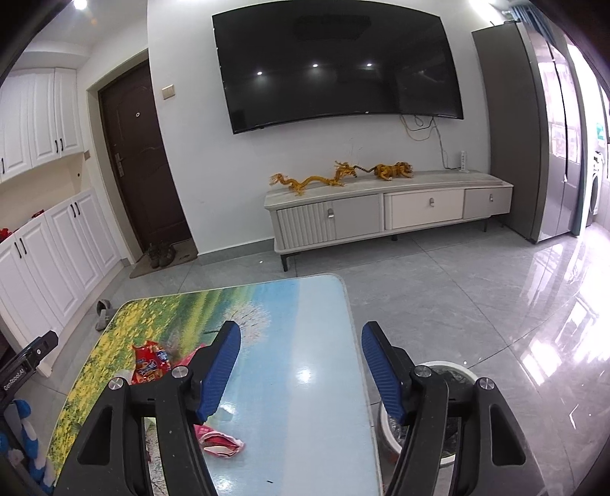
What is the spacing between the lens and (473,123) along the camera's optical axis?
3.861ft

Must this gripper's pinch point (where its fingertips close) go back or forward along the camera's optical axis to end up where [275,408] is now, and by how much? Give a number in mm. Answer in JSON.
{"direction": "forward", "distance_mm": 119}

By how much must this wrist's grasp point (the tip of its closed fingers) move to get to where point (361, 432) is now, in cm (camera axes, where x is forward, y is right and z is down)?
(7.5, 6.5, 14.5)

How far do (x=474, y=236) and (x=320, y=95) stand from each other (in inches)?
54.00

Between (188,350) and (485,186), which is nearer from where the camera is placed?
(188,350)

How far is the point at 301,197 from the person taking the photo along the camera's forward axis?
1177mm

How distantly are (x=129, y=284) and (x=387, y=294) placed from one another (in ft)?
6.45

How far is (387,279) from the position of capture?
1.14m

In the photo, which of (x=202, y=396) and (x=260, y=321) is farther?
(x=260, y=321)

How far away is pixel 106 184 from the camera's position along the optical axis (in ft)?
5.18

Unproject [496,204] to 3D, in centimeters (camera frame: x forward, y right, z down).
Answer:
(121.4, 140.8, -44.4)

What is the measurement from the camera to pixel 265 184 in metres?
1.38

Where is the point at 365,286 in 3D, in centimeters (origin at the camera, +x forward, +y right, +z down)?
(112.5, 31.4, 9.9)

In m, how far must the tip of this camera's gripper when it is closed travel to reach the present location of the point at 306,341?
0.22

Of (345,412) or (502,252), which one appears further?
(502,252)

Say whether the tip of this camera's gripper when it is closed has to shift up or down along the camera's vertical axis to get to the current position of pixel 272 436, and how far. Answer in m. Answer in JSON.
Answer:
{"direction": "down", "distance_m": 0.158}

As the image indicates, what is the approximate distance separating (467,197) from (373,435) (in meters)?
1.54

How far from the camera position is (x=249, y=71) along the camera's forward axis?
0.94 m

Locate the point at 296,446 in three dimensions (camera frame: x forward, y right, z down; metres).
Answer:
(0.202, -0.005, 0.197)

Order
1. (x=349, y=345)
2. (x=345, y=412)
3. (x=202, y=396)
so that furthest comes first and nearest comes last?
(x=349, y=345) > (x=345, y=412) > (x=202, y=396)

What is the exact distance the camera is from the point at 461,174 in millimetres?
1284

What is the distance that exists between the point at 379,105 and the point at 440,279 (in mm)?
1055

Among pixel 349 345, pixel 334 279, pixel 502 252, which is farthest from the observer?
pixel 502 252

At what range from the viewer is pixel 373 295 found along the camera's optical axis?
3.467 feet

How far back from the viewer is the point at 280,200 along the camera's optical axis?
1196mm

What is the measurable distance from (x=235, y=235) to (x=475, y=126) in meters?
2.04

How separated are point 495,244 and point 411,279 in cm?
79.4
